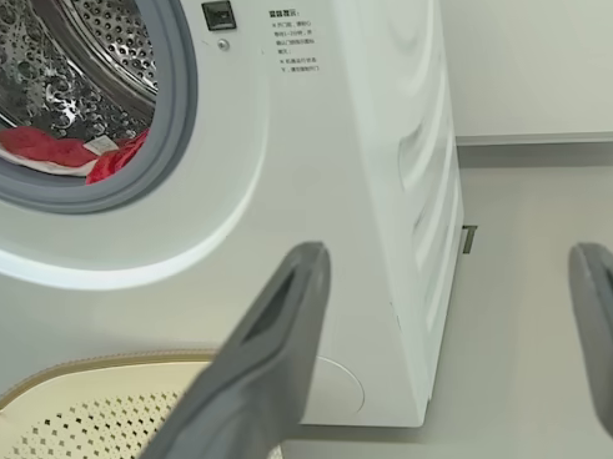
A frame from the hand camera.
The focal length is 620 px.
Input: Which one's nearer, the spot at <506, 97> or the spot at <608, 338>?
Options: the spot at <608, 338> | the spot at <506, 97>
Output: the spot at <608, 338>
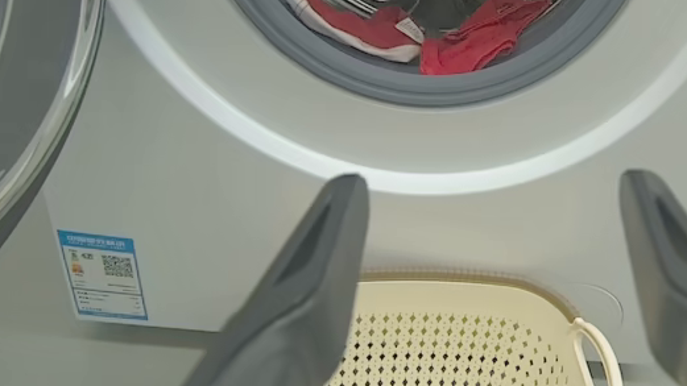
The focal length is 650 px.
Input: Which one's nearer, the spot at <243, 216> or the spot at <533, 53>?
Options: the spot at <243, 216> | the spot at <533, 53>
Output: the spot at <533, 53>
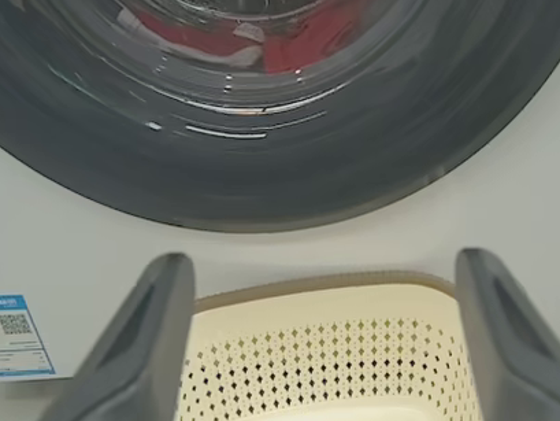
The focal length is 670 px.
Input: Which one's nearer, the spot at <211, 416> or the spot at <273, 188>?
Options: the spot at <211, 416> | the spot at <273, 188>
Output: the spot at <273, 188>
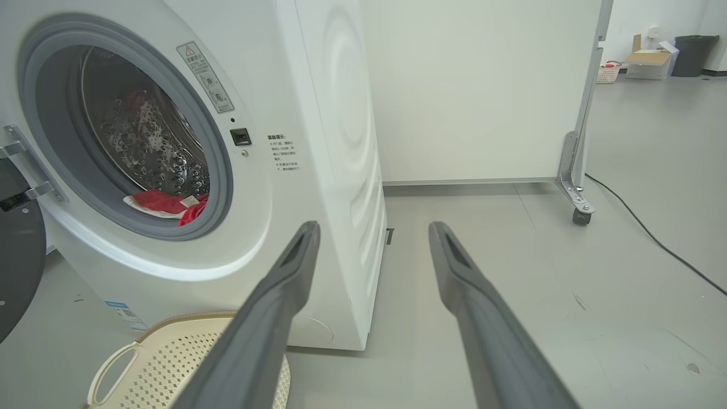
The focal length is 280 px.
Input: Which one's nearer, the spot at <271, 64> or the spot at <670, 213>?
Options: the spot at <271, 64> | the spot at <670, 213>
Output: the spot at <271, 64>
